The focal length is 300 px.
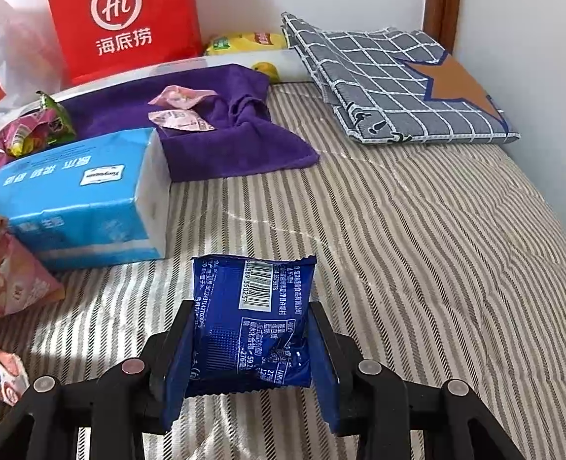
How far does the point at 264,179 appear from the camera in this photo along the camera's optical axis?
0.24 m

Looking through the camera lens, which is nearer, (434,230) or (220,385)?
(220,385)

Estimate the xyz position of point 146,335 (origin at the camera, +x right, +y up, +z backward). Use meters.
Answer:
(-0.072, -0.057, -0.144)

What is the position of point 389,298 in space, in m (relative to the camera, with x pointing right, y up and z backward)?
(0.062, -0.039, -0.165)

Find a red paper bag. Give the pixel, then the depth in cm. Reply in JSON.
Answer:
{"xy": [123, 5], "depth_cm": 30.5}

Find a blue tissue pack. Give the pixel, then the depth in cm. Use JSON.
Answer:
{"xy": [83, 202], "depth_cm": 13.6}

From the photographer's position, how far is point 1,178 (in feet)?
0.49

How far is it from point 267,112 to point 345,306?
191 mm

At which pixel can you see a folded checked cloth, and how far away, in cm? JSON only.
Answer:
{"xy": [389, 79], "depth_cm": 34.1}

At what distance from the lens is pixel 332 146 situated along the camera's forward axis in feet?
0.91

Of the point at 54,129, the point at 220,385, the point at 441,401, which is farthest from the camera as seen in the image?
the point at 54,129

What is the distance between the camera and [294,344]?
0.11 metres

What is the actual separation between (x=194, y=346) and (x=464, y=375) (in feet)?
0.46

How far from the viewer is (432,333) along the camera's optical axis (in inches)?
5.83

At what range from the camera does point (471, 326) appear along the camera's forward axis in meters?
0.15

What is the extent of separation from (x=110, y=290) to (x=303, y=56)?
0.38 meters

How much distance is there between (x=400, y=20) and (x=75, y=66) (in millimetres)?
607

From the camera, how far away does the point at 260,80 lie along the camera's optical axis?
34.8 centimetres

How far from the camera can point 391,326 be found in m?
0.15

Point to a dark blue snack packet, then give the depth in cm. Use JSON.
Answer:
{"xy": [253, 321], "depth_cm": 10.8}

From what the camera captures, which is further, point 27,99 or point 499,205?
point 27,99
